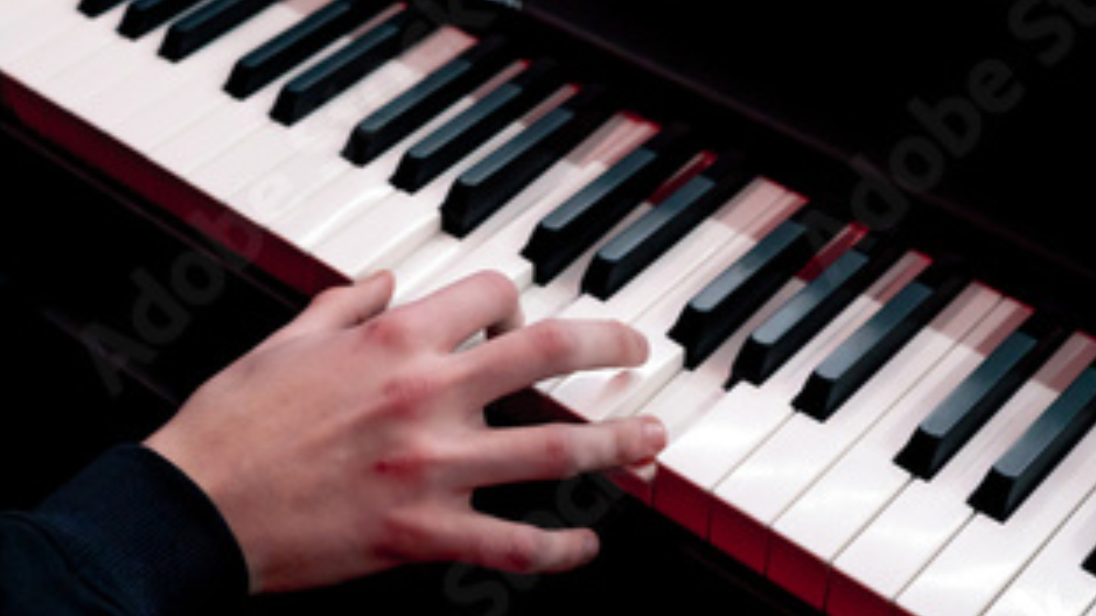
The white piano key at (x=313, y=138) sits 112.7 cm from the camera.
